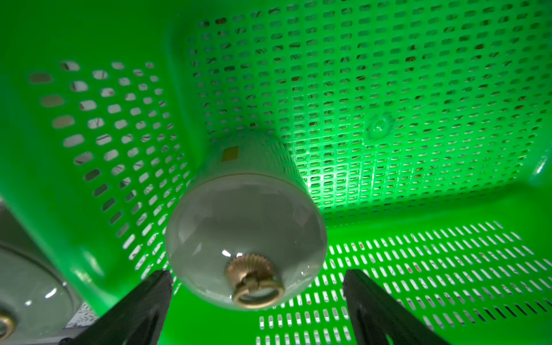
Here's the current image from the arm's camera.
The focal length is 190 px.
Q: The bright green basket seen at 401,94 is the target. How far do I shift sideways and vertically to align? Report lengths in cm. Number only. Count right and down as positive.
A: 10.7, -7.0
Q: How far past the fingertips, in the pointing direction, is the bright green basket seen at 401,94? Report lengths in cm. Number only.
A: 9.5
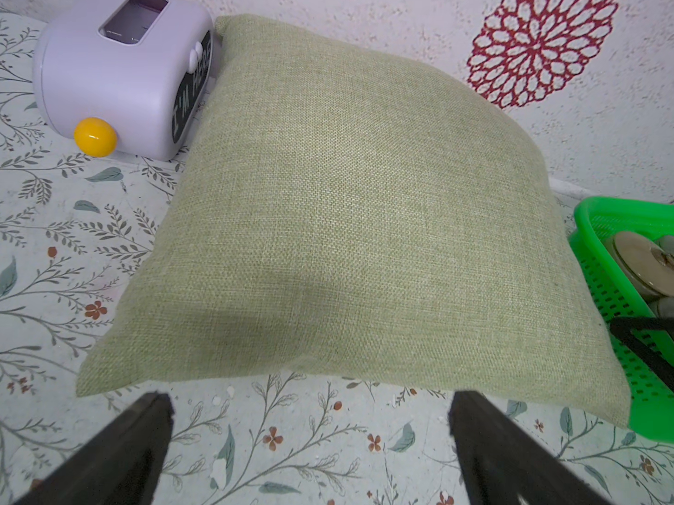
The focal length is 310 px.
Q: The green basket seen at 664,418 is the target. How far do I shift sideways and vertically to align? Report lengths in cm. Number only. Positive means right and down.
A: 31.3, 18.1
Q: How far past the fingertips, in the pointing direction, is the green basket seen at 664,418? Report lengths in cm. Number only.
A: 11.8
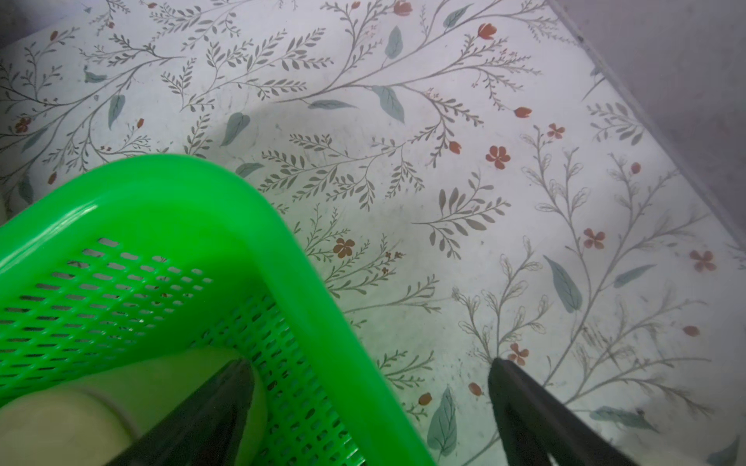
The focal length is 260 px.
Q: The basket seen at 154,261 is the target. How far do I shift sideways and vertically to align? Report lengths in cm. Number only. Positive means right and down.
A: -10.6, -1.8
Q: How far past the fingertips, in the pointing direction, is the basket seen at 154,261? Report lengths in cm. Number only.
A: 4.3
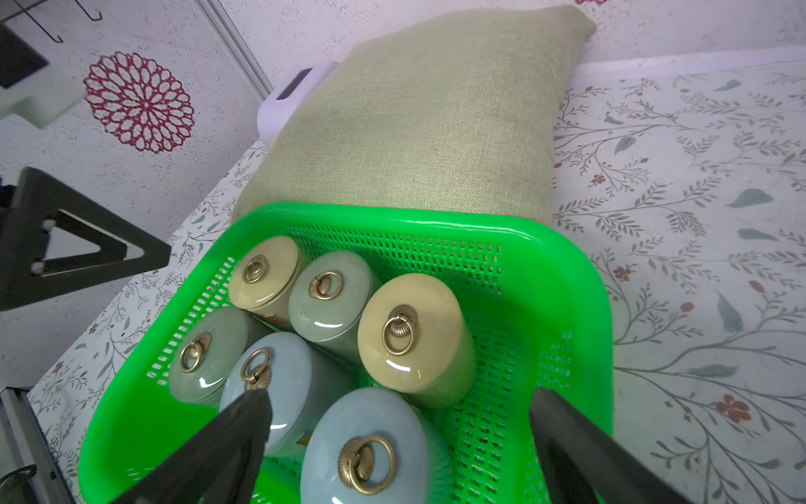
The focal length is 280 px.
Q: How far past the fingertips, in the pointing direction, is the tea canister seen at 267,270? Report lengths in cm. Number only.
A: 17.5
